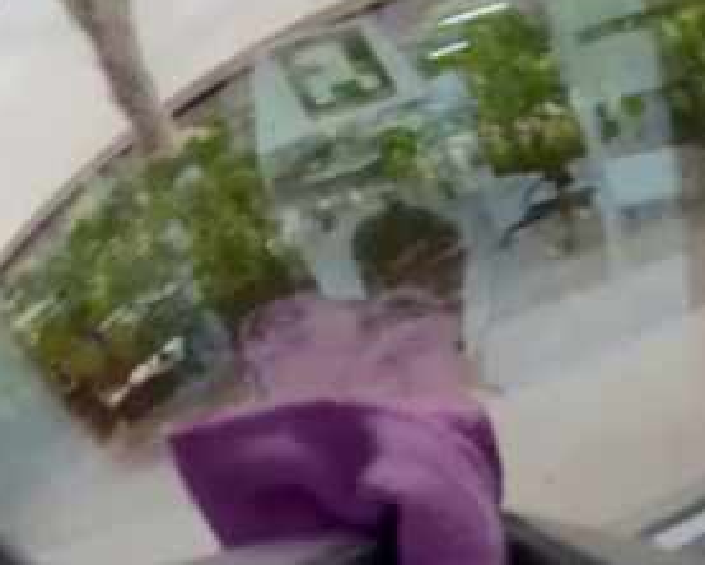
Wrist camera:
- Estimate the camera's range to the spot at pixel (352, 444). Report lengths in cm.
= 8.6
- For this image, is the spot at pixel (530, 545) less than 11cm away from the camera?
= yes
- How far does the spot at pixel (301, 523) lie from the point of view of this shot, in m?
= 0.083
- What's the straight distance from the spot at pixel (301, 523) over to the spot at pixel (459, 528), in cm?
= 3.8
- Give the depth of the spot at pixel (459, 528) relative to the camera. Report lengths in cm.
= 6.9
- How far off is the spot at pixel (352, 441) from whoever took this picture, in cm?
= 8.7
